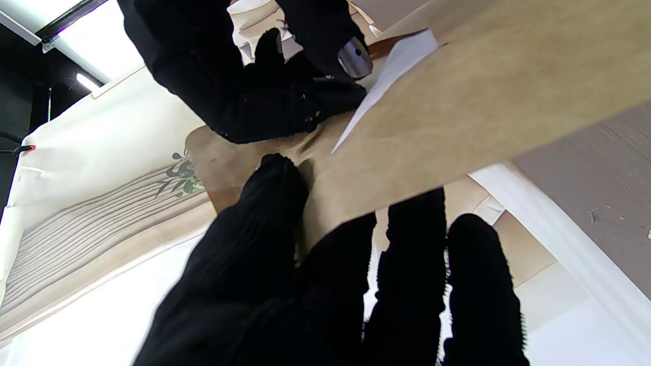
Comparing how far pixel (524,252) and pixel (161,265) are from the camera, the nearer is pixel (524,252).
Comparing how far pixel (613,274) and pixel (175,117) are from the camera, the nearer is pixel (613,274).
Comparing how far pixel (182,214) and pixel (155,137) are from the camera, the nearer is pixel (182,214).
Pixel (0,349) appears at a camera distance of 57.2 centimeters.
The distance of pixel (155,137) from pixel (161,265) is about 45.9 centimeters.
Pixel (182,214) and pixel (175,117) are 39.5 centimeters apart.
